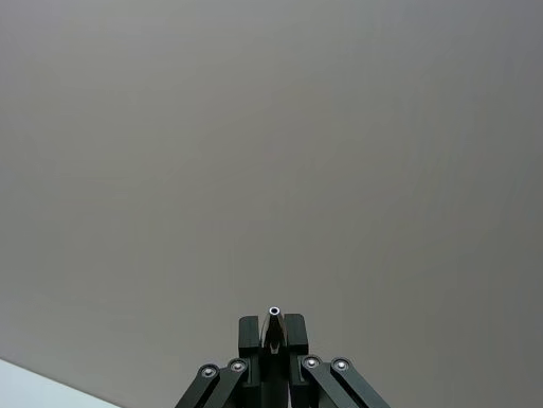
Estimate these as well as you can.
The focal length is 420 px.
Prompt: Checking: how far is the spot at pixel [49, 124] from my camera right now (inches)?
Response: 18.6

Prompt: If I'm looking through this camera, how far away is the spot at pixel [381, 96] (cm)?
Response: 34.2

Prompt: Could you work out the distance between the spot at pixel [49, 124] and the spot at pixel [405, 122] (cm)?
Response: 39.0

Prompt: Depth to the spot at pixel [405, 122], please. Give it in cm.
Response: 33.7

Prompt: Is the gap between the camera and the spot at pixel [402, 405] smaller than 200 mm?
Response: no

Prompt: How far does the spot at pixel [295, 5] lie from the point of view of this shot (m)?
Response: 0.355

